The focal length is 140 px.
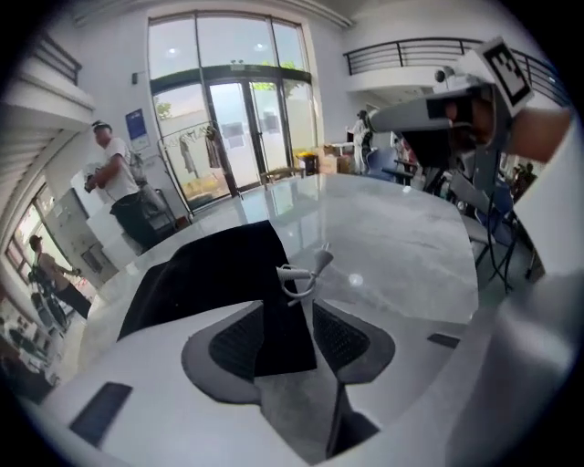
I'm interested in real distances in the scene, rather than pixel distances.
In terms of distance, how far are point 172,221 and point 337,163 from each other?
328.9cm

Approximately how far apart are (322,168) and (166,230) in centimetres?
342.7

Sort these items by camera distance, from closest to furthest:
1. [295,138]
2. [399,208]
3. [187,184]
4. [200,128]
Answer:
[399,208] < [200,128] < [187,184] < [295,138]

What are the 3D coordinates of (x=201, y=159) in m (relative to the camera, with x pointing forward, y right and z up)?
(1.980, -1.502, 1.305)

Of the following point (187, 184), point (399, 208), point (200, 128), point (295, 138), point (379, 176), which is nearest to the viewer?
point (399, 208)

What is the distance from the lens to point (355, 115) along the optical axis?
316.0 centimetres

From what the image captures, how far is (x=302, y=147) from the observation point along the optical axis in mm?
3045

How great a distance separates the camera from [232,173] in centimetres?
239.4

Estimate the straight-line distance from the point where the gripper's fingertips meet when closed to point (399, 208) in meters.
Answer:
0.524

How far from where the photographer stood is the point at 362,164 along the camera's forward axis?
2.770m

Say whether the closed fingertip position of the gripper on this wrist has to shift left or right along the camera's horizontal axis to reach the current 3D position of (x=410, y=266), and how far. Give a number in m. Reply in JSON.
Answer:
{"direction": "right", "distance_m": 0.243}

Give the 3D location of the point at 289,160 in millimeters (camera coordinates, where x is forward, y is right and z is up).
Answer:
(3024, 42, 1736)

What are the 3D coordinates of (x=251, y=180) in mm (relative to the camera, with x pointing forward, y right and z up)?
(2760, -776, 1152)

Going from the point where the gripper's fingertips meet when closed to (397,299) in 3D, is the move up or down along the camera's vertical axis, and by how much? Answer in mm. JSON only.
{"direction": "down", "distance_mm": 56}

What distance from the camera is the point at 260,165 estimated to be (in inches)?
107.03

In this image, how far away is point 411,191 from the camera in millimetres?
536

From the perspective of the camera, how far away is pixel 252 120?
219.4cm

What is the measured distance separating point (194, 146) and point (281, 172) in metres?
1.896

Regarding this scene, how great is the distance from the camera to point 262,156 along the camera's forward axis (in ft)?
8.699

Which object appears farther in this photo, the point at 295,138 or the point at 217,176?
the point at 295,138

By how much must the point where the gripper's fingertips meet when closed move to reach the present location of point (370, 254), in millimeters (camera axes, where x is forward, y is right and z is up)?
(159, 169, 8)

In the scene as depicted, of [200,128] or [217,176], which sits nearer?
[200,128]

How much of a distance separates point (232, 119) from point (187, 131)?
0.875 meters

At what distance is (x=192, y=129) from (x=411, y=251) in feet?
9.151

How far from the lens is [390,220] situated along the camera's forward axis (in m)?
0.362

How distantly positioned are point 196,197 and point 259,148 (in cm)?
158.7

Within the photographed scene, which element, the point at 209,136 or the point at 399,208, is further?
the point at 209,136
